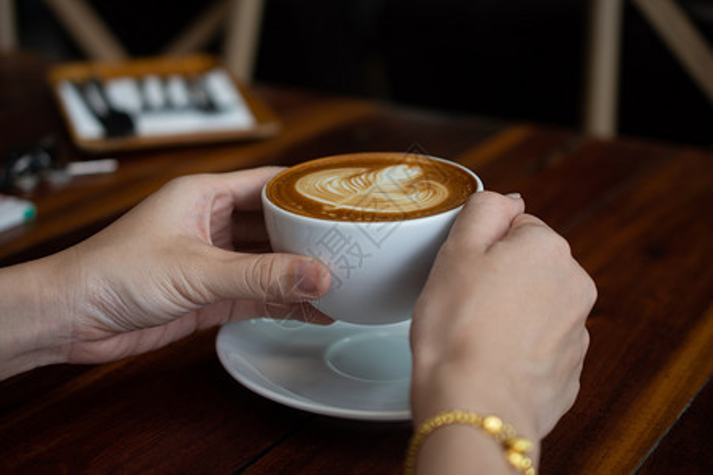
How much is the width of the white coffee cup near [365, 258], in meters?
roughly 0.081 m
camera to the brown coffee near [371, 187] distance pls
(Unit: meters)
0.561 m or so.
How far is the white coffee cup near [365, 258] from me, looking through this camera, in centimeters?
51.6 cm from the camera.
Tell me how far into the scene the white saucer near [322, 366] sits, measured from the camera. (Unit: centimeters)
Estimated at 55.6 cm.
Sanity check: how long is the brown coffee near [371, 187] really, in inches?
My estimate is 4.0 in.
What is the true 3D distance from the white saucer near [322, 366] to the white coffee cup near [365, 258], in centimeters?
Estimated: 6.8 cm.
